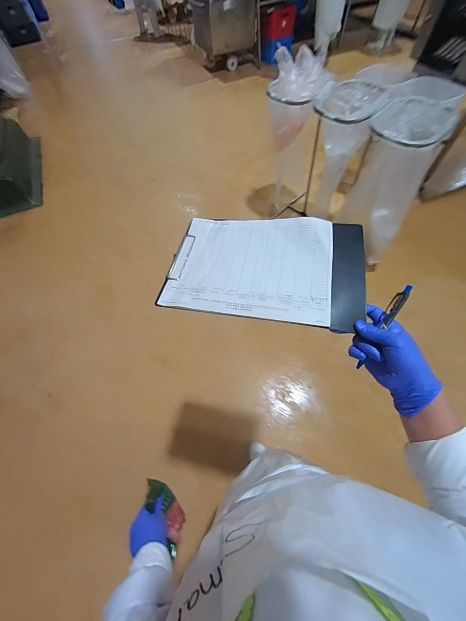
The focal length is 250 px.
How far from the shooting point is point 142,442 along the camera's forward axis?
4.243ft

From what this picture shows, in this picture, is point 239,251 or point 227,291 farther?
point 239,251

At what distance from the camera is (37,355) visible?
1.564 metres

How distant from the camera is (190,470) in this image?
1.234 metres

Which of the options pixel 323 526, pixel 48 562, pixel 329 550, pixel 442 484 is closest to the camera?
pixel 329 550

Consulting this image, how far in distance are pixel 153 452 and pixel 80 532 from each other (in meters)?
0.567

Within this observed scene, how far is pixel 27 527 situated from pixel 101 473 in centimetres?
56.7

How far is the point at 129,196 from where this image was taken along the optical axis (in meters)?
2.325

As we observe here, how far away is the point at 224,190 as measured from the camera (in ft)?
7.162

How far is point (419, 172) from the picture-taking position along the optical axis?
123.7cm

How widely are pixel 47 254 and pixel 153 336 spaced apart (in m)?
1.340

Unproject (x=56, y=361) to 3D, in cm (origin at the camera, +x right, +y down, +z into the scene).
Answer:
(-109.5, 31.8, 152.7)

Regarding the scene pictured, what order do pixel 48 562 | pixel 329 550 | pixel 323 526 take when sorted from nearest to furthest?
pixel 329 550 < pixel 323 526 < pixel 48 562

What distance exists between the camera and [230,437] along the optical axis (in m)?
1.293

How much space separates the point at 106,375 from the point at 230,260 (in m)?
1.328

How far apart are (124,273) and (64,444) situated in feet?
3.972

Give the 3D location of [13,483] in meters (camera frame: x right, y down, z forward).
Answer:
(-1.206, 0.946, 1.350)

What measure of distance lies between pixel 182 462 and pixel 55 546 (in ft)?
2.793

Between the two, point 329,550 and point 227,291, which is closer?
point 329,550

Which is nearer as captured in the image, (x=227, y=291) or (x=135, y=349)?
(x=227, y=291)

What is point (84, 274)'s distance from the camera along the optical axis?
6.493 feet

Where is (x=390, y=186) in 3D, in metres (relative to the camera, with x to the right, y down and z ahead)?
(0.897, -0.710, 1.405)

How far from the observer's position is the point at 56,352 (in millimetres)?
1567
